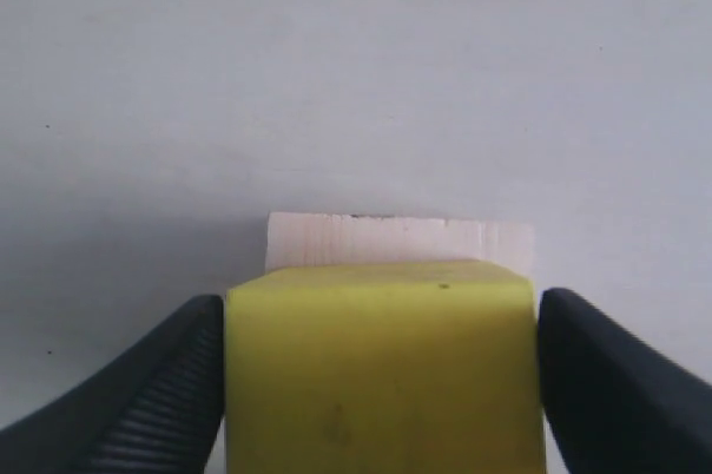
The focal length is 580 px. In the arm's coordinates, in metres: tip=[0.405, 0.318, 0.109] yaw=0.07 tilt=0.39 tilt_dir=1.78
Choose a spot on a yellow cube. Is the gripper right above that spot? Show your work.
Yellow cube: pixel (373, 372)
Going straight down, the gripper lands at: (382, 336)
Offset right in the image: about -0.001 m
Offset up in the image: about -0.002 m
Image right, in the arm's axes = (cos(yaw), sin(yaw)) = (cos(0.07), sin(0.07)) = (0.998, 0.070)
Image up, in the arm's axes = (-sin(yaw), cos(yaw)) = (-0.070, 0.998)
Move = offset right * image right + offset up * image up = -0.001 * (0.998, 0.070) + (-0.002) * (-0.070, 0.998) = (-0.001, -0.002) m
New position = tip + move = (0.405, 0.318) + (-0.001, -0.002) = (0.404, 0.316) m
Length of the move = sqrt((-0.001)^2 + (-0.002)^2) = 0.002 m
Lined up (within 0.02 m)? 0.002 < 0.02, so yes
